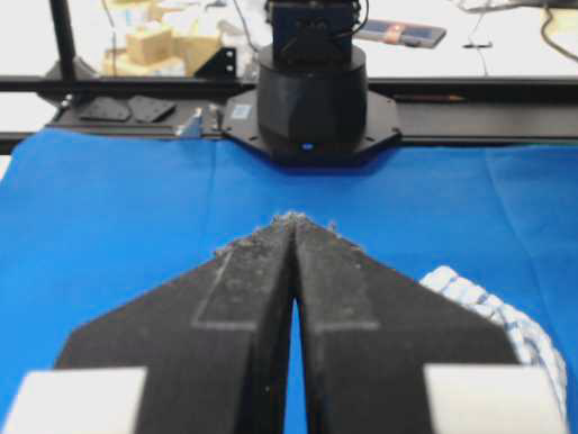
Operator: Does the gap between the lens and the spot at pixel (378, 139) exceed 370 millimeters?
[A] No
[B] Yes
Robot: B
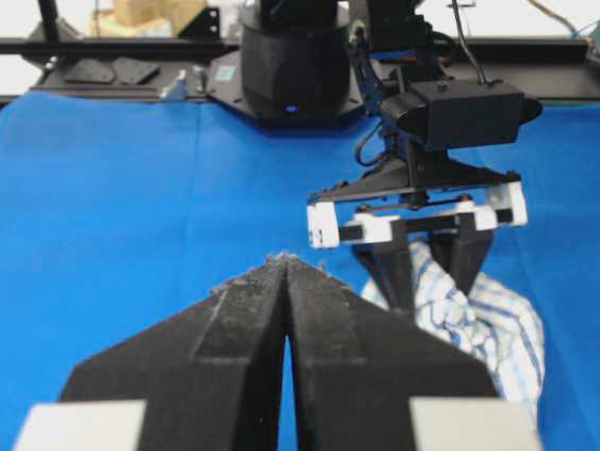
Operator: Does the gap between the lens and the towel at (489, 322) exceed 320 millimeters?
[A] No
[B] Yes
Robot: B
